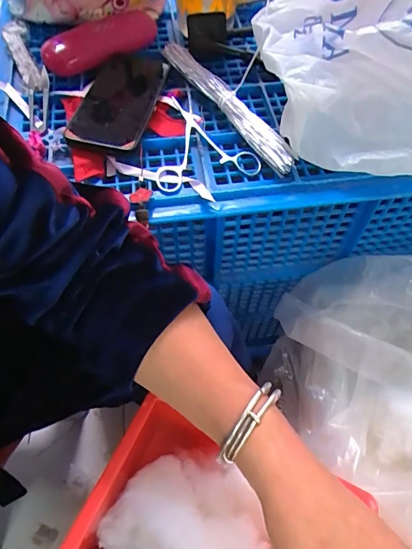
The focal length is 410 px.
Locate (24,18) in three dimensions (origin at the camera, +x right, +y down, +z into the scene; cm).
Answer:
(-22.9, -32.3, 51.8)

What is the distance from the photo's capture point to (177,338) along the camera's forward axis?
0.987ft

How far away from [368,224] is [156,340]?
323mm

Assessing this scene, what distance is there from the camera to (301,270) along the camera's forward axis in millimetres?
558

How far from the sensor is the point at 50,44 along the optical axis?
1.635ft

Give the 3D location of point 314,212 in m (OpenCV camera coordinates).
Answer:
(0.121, -0.069, 0.455)

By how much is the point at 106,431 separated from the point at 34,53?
0.629 m

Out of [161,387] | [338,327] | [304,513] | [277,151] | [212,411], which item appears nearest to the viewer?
[304,513]

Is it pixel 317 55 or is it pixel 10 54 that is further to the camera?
pixel 10 54

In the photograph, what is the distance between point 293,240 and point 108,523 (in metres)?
0.356

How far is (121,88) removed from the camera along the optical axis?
540mm

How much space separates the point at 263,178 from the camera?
0.442m

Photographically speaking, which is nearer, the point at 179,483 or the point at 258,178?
the point at 179,483

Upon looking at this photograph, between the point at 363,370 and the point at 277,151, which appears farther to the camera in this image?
the point at 363,370

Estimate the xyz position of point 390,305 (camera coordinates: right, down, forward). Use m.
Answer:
(0.207, 0.034, 0.460)

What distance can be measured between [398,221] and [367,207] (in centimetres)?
6.5

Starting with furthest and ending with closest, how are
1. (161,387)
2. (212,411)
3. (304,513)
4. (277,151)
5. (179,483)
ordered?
(277,151) → (179,483) → (161,387) → (212,411) → (304,513)

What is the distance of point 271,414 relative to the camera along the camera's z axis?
0.271 m

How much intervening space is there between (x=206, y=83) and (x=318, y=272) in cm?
26.8

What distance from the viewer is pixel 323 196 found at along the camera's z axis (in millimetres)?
426

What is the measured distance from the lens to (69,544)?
0.367 meters

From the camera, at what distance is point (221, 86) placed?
460 millimetres

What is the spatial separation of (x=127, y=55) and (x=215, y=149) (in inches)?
7.27
